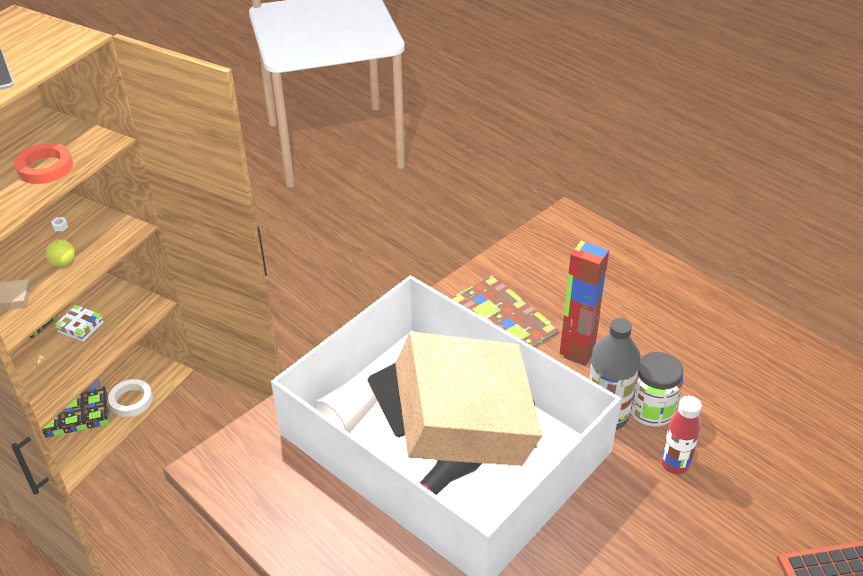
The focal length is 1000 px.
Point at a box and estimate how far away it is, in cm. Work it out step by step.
Location: (583, 301)
Endpoints: (565, 300), (601, 305)
Size in pixels = √((601 - 565)² + (305 - 300)²) = 36 px
Physical size ≈ 5.5 cm
Distance = focal length × physical size / size in pixels = 1000 × 5.5 / 36 = 152.8 cm
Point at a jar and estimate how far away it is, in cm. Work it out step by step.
Location: (657, 389)
Endpoints: (650, 424), (665, 353)
Size in pixels = √((665 - 650)² + (424 - 353)²) = 73 px
Physical size ≈ 11.1 cm
Distance = focal length × physical size / size in pixels = 1000 × 11.1 / 73 = 152.1 cm
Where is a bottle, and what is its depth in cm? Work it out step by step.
Location: (617, 365)
Endpoints: (590, 368), (636, 377)
Size in pixels = √((636 - 590)² + (377 - 368)²) = 47 px
Physical size ≈ 6.7 cm
Distance = focal length × physical size / size in pixels = 1000 × 6.7 / 47 = 142.6 cm
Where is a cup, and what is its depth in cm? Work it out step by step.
Location: (348, 403)
Endpoints: (335, 390), (364, 415)
Size in pixels = √((364 - 335)² + (415 - 390)²) = 38 px
Physical size ≈ 5.8 cm
Distance = focal length × physical size / size in pixels = 1000 × 5.8 / 38 = 152.6 cm
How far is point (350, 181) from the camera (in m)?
3.344
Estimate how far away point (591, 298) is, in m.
1.516
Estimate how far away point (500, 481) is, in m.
1.445
